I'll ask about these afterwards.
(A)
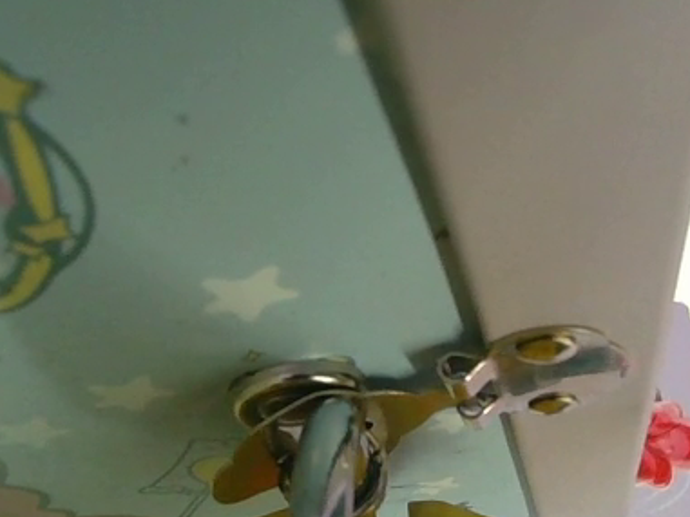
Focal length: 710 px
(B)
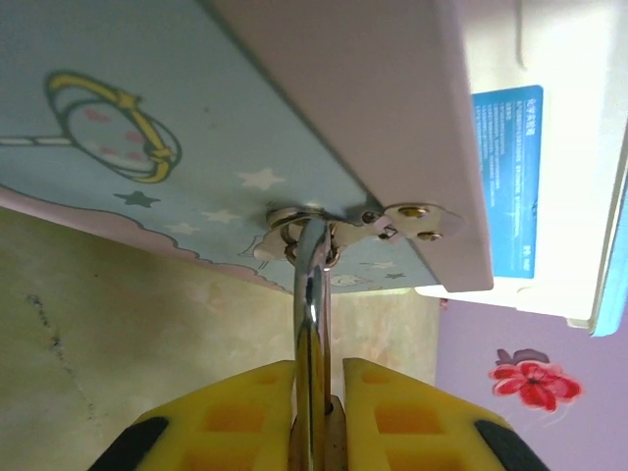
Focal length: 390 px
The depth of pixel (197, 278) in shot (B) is 5.1 inches.
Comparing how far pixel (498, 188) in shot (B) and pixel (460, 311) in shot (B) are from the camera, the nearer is pixel (498, 188) in shot (B).
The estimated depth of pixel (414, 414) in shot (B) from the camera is 2.8 inches.
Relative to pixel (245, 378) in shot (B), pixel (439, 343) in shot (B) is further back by 22.6 inches.
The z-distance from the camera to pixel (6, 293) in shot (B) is 3.1 inches.
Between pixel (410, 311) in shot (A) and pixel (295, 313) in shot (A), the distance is 0.4 inches.
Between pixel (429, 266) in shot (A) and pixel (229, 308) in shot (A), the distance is 0.7 inches.
